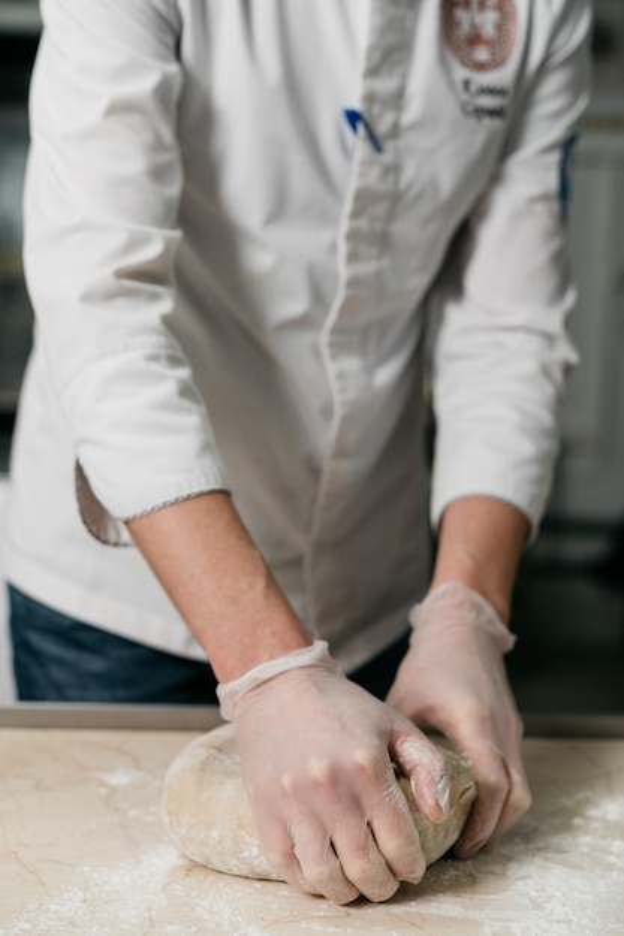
Weighing the blue jeans at pixel 123,663 against the latex glove at pixel 467,702 for camera distance, the nearer is the latex glove.
In camera coordinates, the dough at pixel 232,821 has a depth of 4 ft.
